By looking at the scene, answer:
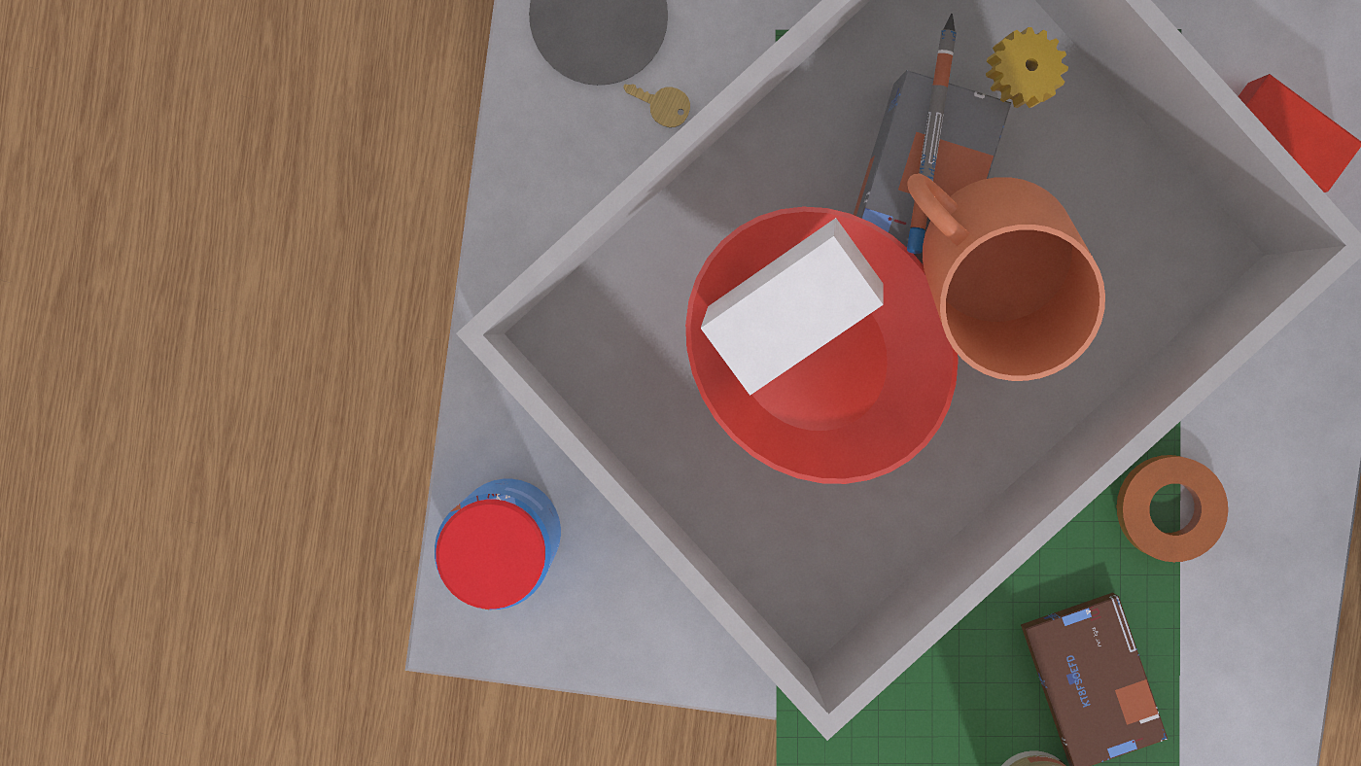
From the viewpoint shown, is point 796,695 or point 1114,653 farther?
point 1114,653

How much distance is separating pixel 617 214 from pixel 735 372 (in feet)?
0.361

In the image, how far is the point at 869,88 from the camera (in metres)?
1.396

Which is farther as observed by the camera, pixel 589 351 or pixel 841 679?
pixel 589 351

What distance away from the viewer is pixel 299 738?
6.659 feet

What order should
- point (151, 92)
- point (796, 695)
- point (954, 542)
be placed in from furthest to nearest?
point (151, 92) > point (954, 542) > point (796, 695)

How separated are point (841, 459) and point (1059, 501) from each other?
123 millimetres

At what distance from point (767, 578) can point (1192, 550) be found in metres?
0.260

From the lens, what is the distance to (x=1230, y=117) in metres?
1.232

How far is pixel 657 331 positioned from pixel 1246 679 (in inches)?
16.72

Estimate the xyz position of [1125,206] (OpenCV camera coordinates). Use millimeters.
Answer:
(274, -109, 1399)

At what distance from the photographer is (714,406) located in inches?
49.37

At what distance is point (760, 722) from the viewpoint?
203.2 centimetres

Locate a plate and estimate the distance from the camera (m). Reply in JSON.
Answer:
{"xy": [844, 383], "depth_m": 1.303}

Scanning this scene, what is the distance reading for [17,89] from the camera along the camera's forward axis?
2.013 meters

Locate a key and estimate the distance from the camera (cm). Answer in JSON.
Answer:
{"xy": [664, 104], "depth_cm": 139.4}

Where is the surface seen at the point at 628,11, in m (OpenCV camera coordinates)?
(-0.032, -0.228, 1.392)

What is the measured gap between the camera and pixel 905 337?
1316 mm

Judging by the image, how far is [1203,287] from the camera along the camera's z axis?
1.400 m
